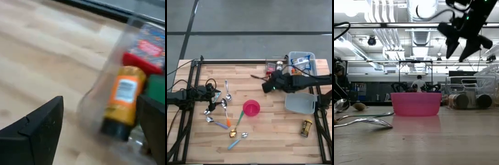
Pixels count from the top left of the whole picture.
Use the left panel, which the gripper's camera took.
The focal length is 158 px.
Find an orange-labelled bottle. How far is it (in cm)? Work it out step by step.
Location: (124, 102)
Endpoints: (114, 137), (134, 66)
Size in the image = sqrt((134 - 114)^2 + (137 - 66)^2) = 74 px
True size ≈ 11.1 cm
Distance from the camera = focal length * true size / size in the image = 158 * 11.1 / 74 = 23.7 cm
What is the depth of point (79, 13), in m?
0.37
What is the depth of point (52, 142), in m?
0.08
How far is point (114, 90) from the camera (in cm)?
24.3
